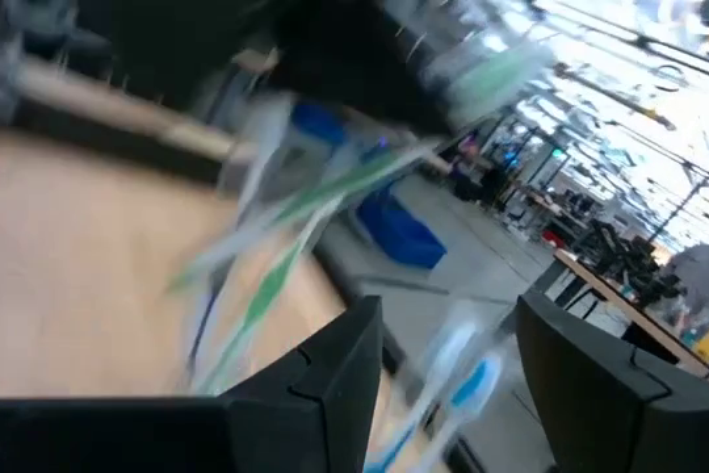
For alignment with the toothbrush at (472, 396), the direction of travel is right.
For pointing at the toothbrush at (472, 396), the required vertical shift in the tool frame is down.
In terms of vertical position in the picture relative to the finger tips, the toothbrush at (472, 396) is further down.
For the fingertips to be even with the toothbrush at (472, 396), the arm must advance 2.1 inches.
